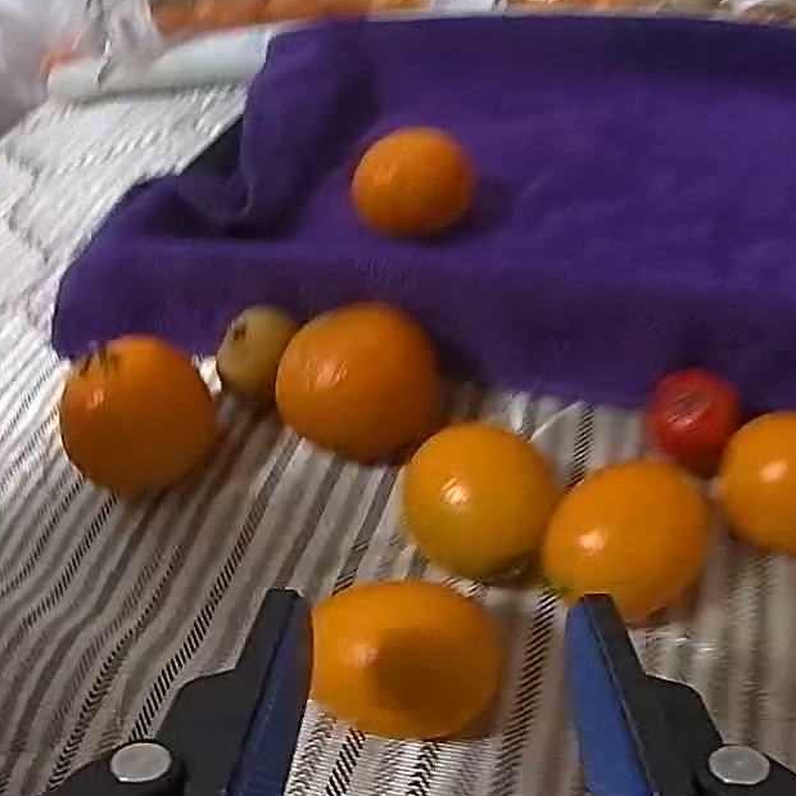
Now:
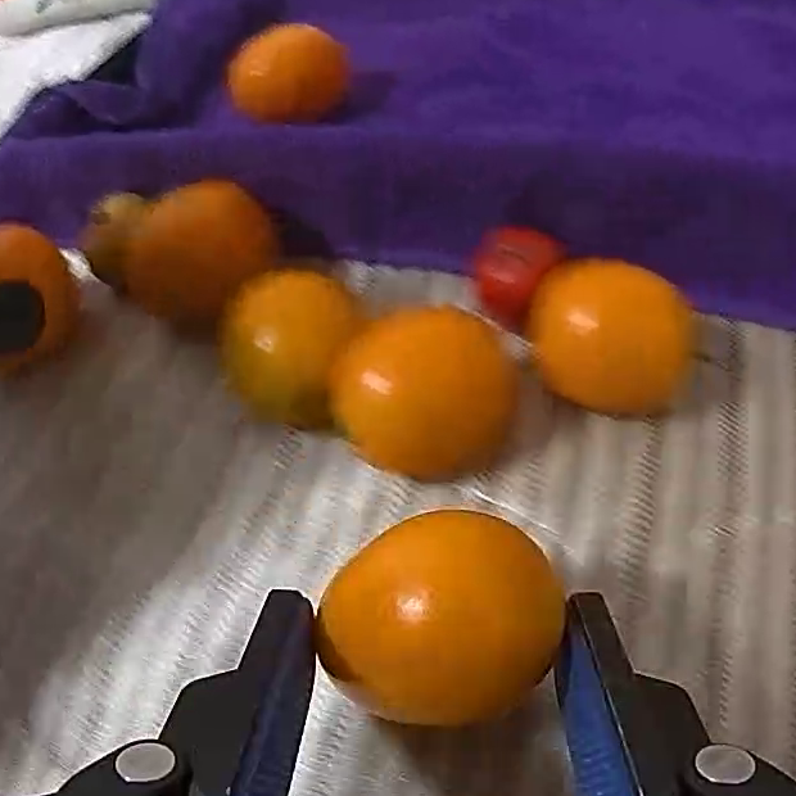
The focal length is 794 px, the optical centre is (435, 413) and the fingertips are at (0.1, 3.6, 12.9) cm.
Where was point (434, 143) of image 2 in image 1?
[591, 281]
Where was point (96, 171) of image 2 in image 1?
[217, 278]
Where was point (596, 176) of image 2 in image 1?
[760, 322]
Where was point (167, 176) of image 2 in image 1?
[301, 290]
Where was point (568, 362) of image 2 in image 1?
[754, 506]
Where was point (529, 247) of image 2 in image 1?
[707, 394]
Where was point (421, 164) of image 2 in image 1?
[578, 302]
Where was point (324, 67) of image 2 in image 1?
[450, 181]
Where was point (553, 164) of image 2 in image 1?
[719, 311]
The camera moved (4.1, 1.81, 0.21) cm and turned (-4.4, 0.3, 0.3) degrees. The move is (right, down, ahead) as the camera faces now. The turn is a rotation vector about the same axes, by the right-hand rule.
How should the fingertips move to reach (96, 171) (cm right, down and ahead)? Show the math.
Match in image 1: (217, 278)
Lens distortion: too large to triangulate
Estimated depth ≈ 22.1 cm
Right of the camera ≈ -10.5 cm
Down from the camera ≈ -7.5 cm
Offset = (right, down, depth) - fingertips = (-10.5, -7.5, 22.1) - (0.1, 3.6, 12.9) = (-10.6, -11.1, 9.2) cm
If I closed now, would that point be between the fingertips? no
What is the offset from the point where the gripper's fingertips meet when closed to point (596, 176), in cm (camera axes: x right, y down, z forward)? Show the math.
Match in image 1: (760, 322)
Lens distortion: too large to triangulate
Estimated depth ≈ 17.2 cm
Right of the camera ≈ 3.7 cm
Down from the camera ≈ -5.4 cm
Offset = (right, down, depth) - fingertips = (3.7, -5.4, 17.2) - (0.1, 3.6, 12.9) = (3.6, -9.0, 4.3) cm
If I closed now, would that point be between the fingertips? no
